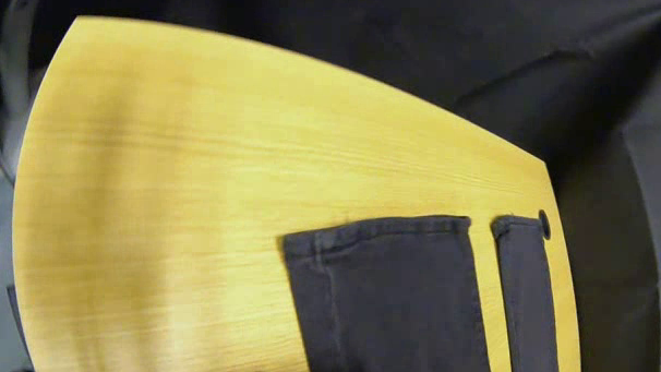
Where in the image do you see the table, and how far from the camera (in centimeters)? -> (166, 211), 14.6 centimeters
